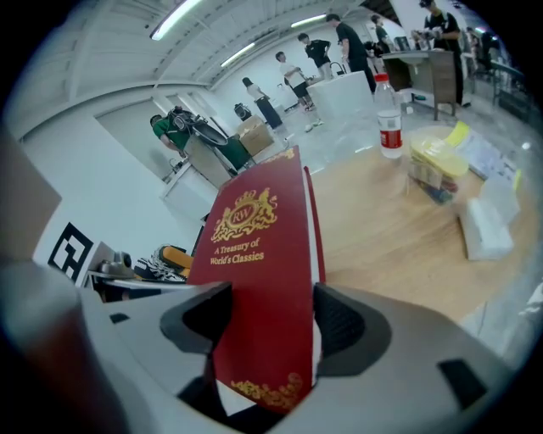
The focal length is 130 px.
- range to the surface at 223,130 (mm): 3169
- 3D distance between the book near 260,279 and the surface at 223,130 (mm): 4297
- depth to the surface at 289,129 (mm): 2372
